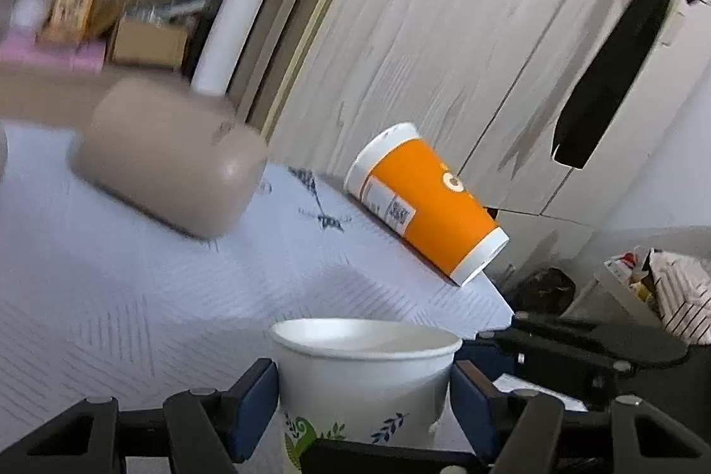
(1) In a depth visualization where nearer surfaces are drawn brighter, which would appear darker, the white paper cup located at (364, 376) or the beige bottle located at (171, 167)?
Solution: the beige bottle
(2) To keep the white paper cup located at (364, 376) from colliding with the beige bottle located at (171, 167), which sideways direction in the image should it not be moved, right or left?
Solution: left
(3) Would sliding the white paper cup located at (364, 376) a little rightward in the image bring it nearer to the beige bottle located at (171, 167)?
Solution: no
(4) For which would a laser rangefinder at the camera measure a shorter light flight time: the beige bottle located at (171, 167) or the orange cup located at (424, 199)?
Solution: the beige bottle
(5) If pixels are streamed from the bottom row upward, does the orange cup located at (424, 199) arrive after the white paper cup located at (364, 376)?
Solution: yes
